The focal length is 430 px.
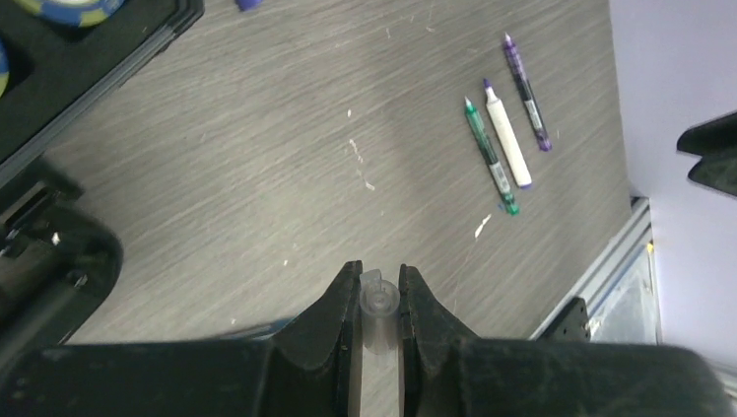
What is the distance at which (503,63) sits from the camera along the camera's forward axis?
14.40 inches

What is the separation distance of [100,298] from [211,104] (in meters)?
0.11

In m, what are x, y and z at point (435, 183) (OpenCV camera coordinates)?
(0.052, -0.019, 0.331)

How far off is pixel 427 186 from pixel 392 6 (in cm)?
12.8

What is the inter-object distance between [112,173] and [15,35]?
7.4cm

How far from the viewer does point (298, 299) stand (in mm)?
270

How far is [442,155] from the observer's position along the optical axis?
0.33 metres

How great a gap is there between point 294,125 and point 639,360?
0.24 metres

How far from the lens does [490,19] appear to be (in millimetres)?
349

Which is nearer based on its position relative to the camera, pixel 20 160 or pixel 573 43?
pixel 20 160

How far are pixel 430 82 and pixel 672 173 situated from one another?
0.42 meters

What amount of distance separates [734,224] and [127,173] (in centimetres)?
65.5

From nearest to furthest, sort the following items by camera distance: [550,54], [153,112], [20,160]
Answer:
[20,160] → [153,112] → [550,54]

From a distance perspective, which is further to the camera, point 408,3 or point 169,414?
point 408,3

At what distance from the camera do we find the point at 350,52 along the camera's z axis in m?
0.27

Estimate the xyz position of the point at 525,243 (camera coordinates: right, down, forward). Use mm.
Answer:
(156, 34, 415)

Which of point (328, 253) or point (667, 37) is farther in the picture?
point (667, 37)

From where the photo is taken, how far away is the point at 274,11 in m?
0.24

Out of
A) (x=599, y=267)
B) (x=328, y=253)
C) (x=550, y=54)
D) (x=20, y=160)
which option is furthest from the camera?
(x=599, y=267)

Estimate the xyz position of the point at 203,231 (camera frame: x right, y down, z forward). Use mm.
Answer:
(-88, 12, 231)

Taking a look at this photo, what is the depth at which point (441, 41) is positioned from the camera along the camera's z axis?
31.9 centimetres

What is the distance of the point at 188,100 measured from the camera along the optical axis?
220 millimetres

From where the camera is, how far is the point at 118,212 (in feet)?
0.68
